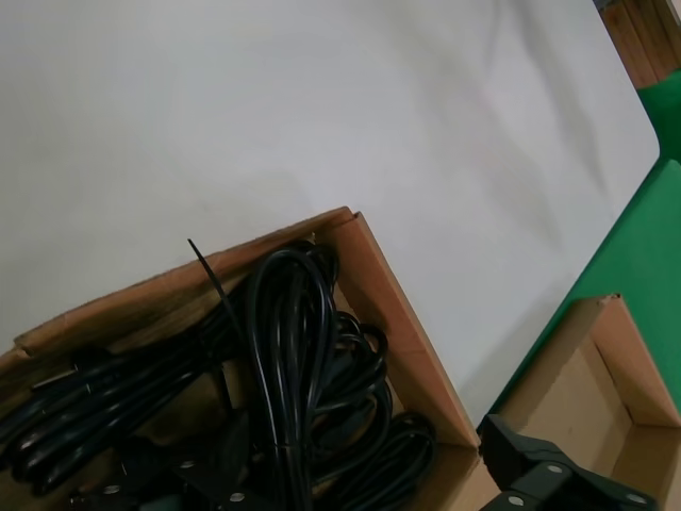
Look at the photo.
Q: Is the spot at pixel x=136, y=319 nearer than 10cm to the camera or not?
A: No.
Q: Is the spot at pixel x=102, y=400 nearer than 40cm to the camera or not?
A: Yes.
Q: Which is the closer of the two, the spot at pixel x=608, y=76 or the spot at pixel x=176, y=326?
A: spot at pixel x=176, y=326
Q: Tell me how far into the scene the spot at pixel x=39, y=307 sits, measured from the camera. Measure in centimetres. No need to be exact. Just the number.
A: 20
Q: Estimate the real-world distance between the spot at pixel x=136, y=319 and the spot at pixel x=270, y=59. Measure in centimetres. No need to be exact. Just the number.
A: 22
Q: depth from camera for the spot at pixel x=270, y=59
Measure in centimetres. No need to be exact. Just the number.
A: 31
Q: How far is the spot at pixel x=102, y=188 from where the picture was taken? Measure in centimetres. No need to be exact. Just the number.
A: 23
